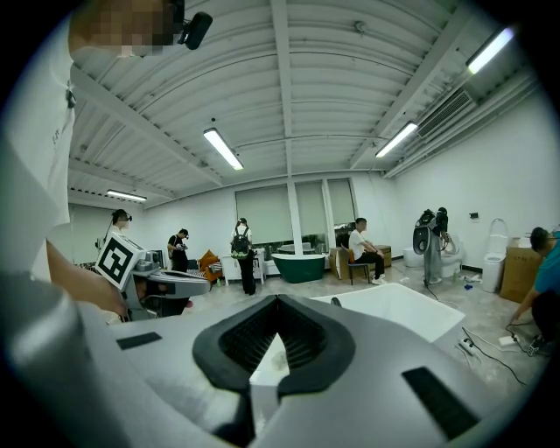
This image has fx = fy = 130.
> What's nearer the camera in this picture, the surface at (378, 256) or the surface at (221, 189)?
the surface at (378, 256)
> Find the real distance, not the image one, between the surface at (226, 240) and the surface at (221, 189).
1.42 metres
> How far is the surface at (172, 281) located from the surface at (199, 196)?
4.12 metres
